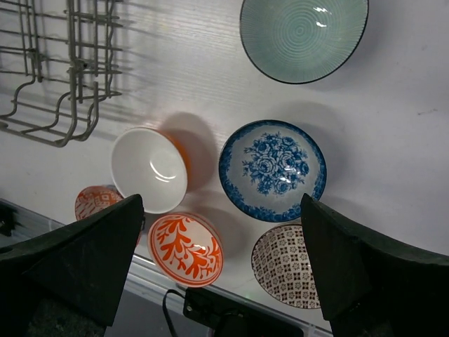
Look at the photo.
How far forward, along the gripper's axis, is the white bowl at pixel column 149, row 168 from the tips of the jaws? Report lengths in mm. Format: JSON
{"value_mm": 180}
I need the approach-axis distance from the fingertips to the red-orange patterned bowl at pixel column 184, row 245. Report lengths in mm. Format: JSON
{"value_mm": 97}
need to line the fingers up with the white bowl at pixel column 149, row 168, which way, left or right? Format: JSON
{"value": "left"}
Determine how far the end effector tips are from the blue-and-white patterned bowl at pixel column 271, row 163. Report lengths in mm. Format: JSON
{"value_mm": 199}
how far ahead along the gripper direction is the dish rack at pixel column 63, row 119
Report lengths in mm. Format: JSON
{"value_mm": 263}
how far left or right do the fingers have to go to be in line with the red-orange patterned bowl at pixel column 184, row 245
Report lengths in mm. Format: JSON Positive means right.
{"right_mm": -64}
